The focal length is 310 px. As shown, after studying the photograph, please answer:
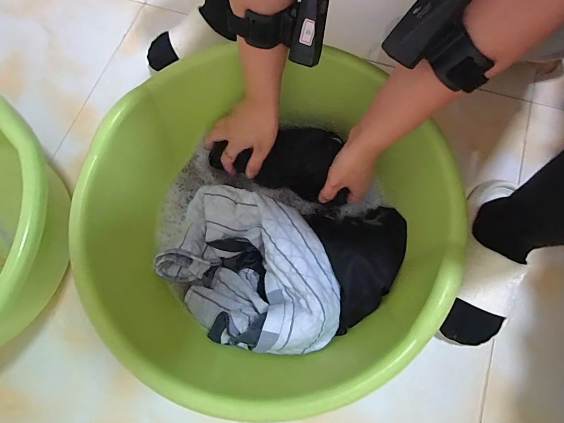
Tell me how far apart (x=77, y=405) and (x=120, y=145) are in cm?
38.6

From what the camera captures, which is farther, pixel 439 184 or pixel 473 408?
pixel 473 408

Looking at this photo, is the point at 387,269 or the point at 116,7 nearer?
the point at 387,269

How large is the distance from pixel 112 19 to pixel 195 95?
0.386 meters

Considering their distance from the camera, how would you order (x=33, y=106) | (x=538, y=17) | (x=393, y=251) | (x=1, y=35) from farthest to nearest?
(x=1, y=35), (x=33, y=106), (x=393, y=251), (x=538, y=17)

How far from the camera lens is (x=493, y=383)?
451 millimetres

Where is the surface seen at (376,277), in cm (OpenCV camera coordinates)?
(12.3, 8.6, 40.7)

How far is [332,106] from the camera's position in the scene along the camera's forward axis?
49.5 cm

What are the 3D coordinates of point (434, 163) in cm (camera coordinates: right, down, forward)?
(19.2, -6.1, 39.4)

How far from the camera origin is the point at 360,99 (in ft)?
1.557

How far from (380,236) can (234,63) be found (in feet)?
1.085

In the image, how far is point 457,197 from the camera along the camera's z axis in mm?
363

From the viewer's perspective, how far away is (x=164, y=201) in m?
0.507

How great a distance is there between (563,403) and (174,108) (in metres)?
0.706

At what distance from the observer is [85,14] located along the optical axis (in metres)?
0.664

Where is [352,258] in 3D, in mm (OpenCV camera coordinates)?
(97, 64, 425)

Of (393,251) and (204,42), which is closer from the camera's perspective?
(393,251)

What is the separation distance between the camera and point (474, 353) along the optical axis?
46.0 cm

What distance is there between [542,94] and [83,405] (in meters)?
0.930

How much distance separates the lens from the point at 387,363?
1.046ft

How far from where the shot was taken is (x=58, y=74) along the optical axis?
0.621 metres

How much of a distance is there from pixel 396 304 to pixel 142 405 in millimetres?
375

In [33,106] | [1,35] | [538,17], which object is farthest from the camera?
[1,35]
